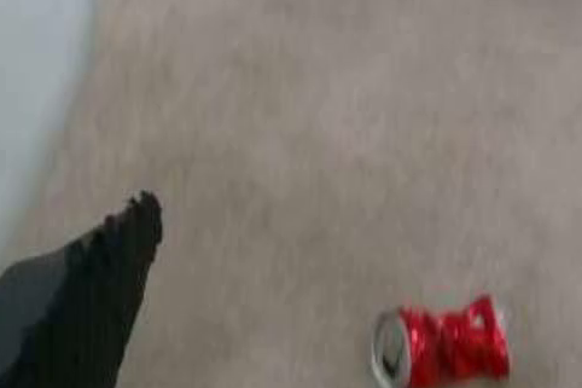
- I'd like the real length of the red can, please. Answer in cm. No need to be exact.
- 12 cm
